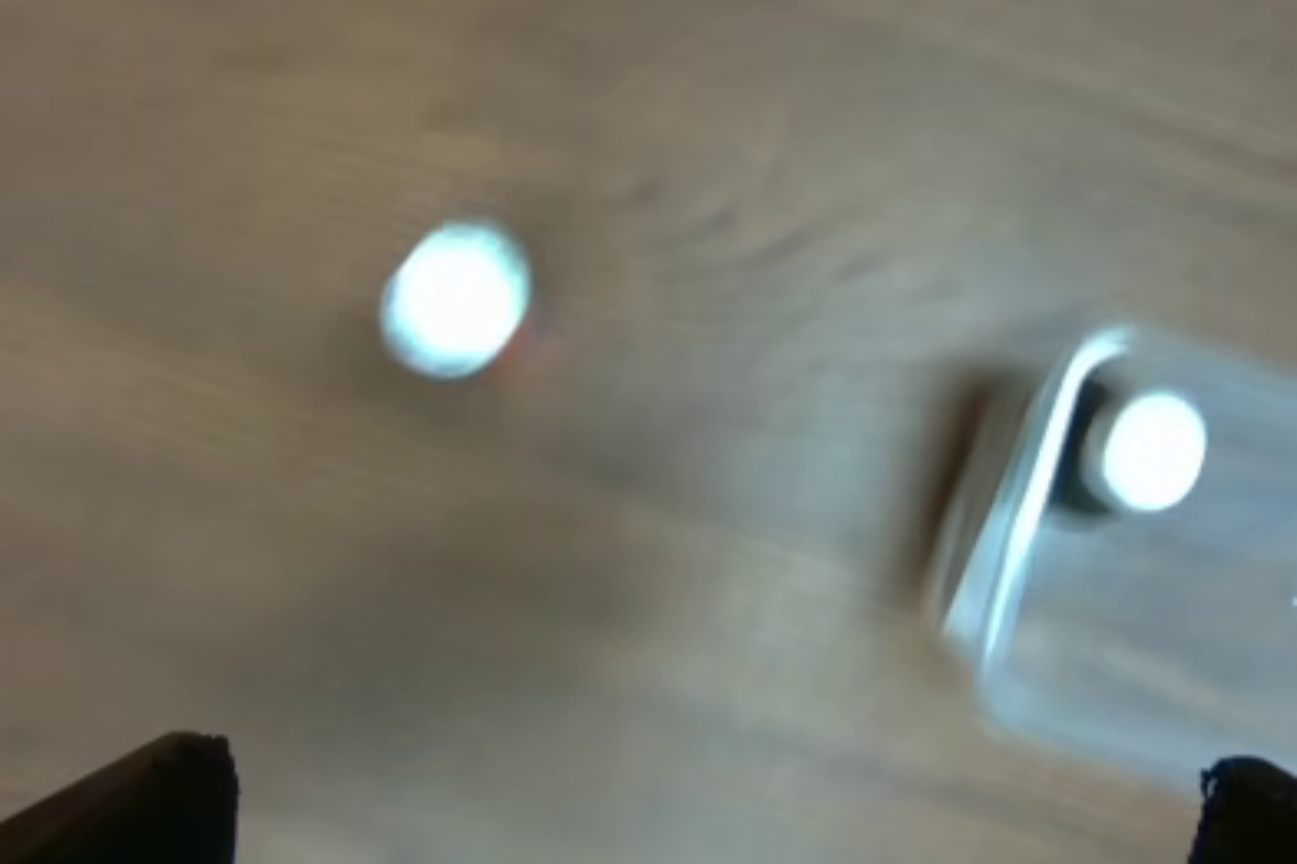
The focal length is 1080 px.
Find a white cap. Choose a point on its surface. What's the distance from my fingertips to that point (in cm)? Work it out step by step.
Where the fingertips would meet: pixel (701, 794), depth ≈ 9.5 cm
White cap: pixel (454, 299), depth ≈ 28.4 cm
Forward = object depth - fingertip depth = 28.4 - 9.5 = 18.9 cm
Right of the fingertips ≈ -6.7 cm
Down from the fingertips ≈ -6.4 cm
Distance = √(forward² + right² + down²) = √(18.9² + (-6.7)² + (-6.4)²) = 21.0 cm
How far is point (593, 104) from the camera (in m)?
0.422
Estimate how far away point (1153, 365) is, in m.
0.437
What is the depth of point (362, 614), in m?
0.415
